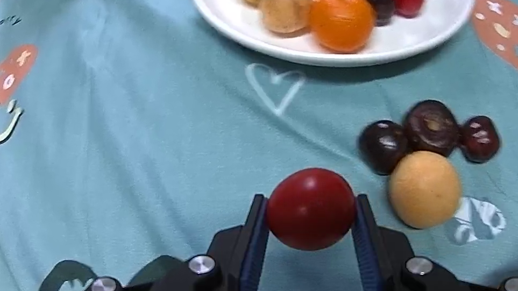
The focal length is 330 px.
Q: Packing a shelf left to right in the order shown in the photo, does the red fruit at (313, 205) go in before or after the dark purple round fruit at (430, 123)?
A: Before
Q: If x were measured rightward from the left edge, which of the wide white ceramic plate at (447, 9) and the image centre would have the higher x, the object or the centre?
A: The object
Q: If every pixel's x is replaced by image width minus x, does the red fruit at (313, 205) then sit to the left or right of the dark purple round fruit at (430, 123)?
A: Right
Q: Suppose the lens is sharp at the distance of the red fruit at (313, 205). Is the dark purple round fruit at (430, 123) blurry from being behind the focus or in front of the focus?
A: Behind the focus
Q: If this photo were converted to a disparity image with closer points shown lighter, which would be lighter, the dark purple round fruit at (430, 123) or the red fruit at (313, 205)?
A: The red fruit
